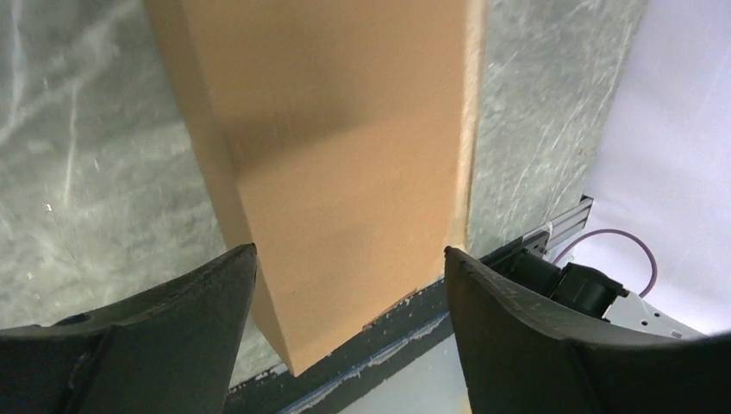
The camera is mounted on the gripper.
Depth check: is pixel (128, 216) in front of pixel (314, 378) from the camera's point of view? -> Yep
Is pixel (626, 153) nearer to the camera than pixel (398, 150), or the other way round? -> Pixel (398, 150) is closest.
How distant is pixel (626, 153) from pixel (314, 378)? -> It comes to 26.4 inches.
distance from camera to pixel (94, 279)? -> Depth: 8.2 inches.
